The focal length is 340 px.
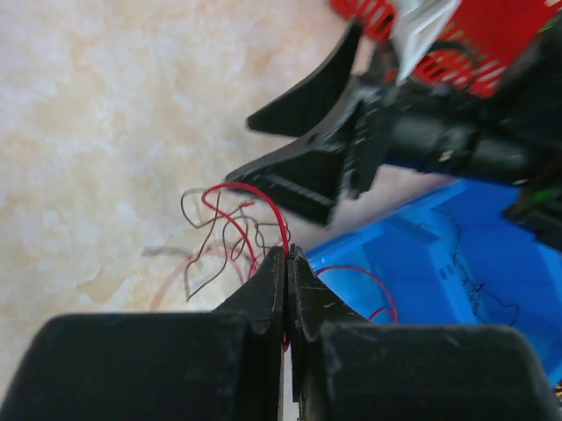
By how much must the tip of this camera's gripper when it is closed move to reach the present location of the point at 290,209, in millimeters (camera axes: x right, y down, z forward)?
(2, -20, 85)

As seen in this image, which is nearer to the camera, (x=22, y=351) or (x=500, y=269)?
(x=22, y=351)

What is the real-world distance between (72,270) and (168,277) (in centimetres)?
8.8

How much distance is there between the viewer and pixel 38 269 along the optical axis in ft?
1.03

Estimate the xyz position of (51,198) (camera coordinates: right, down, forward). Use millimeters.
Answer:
(-224, -12, 325)

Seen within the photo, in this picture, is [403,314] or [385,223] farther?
[403,314]

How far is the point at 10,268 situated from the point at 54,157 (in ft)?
0.36

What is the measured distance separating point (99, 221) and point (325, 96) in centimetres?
24.7

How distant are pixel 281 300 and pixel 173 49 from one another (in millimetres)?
388

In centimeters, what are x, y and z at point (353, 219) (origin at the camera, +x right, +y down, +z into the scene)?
(8.7, 1.1, 44.1)

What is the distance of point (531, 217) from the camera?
0.729ft

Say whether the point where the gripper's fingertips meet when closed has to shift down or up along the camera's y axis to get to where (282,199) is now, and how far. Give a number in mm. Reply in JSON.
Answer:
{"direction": "up", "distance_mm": 27}

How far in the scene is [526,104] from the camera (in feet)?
0.59

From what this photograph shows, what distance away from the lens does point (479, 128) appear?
21.3cm

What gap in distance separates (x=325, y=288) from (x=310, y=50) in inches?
16.99

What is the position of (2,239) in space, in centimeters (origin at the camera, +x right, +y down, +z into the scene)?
(-25.6, 2.6, 30.7)

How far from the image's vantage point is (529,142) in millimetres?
212

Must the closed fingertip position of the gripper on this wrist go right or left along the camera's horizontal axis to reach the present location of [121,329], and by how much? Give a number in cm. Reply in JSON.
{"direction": "left", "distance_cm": 1.7}

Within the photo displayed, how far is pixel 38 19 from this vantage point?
0.34 meters

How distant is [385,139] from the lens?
199 millimetres

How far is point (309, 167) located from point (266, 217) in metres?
0.19

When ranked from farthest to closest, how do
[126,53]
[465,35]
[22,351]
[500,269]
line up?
[500,269], [465,35], [126,53], [22,351]

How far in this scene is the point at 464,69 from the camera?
0.46 m

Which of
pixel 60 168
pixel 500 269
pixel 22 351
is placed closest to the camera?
pixel 22 351

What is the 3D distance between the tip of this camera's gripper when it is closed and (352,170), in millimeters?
78

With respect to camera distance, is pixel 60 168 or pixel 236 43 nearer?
pixel 60 168

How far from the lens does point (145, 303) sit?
0.34 m
